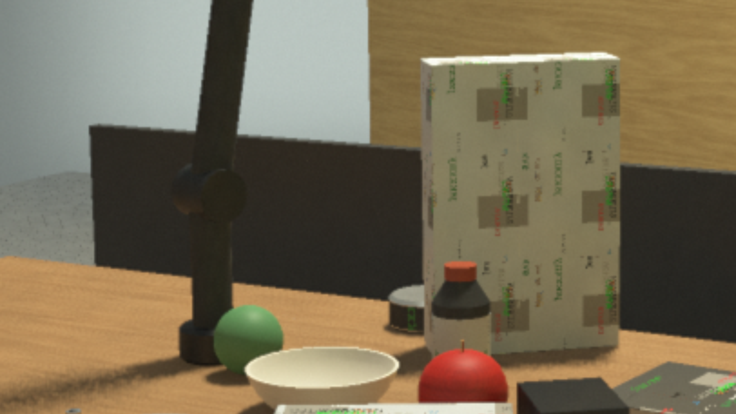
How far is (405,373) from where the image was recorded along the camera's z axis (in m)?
1.78

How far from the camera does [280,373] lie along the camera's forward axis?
1.70 m

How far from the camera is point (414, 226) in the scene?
2.24 meters

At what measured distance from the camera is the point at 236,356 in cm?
175.6

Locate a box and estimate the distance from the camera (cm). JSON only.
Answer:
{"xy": [526, 193], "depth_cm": 181.3}

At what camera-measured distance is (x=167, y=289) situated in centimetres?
215.5

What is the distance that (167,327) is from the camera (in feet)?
6.49

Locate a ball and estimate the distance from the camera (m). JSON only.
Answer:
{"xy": [247, 336], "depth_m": 1.752}

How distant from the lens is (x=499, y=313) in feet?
6.01

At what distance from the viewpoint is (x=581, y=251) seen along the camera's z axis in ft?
6.01
